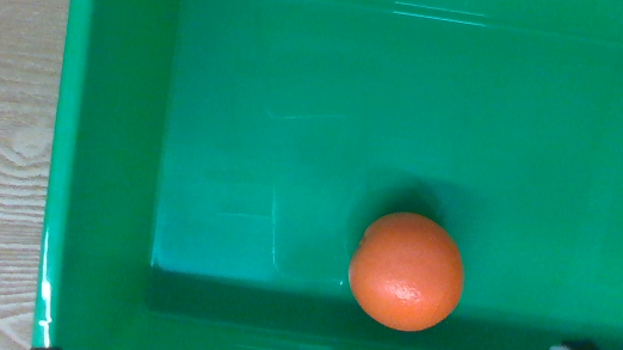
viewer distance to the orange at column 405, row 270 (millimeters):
431
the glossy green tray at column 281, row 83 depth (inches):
19.0
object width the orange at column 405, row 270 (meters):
0.068
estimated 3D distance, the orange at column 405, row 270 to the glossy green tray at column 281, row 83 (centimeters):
14.5
